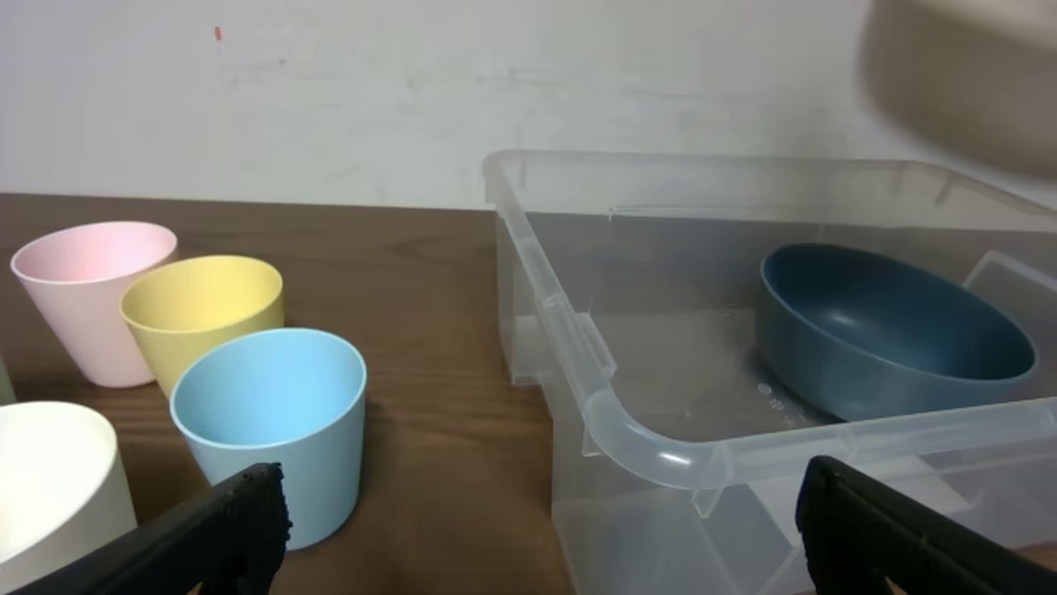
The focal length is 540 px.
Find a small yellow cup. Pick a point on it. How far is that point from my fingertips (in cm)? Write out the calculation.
Where the fingertips would meet: at (527, 489), depth: about 9.5 cm
Small yellow cup: at (203, 299), depth: about 31.4 cm
Ahead = object depth - fingertip depth = 31.4 - 9.5 = 21.9 cm
Right of the fingertips: about -19.3 cm
Down from the fingertips: about -3.3 cm
Straight-line distance = sqrt(ahead^2 + right^2 + down^2) = sqrt(21.9^2 + (-19.3)^2 + (-3.3)^2) = 29.4 cm
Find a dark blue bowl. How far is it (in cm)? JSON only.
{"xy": [886, 331], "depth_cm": 42.4}
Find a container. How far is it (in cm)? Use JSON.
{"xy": [636, 233], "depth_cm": 41.6}
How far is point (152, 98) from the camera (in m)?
0.515
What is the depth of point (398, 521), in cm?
27.3
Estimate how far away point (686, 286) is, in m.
0.449
